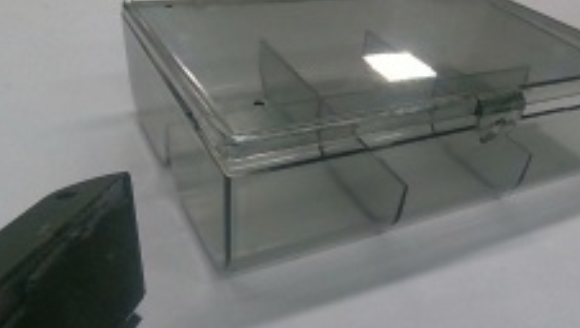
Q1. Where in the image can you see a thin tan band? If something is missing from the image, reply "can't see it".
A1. can't see it

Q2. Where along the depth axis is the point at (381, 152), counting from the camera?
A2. I'd estimate 17.6 centimeters.

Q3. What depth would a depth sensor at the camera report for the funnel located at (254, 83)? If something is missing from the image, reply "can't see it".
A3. can't see it

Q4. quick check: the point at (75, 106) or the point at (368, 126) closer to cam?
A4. Pretty sure it's the point at (368, 126).

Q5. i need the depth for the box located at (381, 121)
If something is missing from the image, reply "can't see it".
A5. 17.0 centimeters or so.

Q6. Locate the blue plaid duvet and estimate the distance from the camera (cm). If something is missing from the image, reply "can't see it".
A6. can't see it

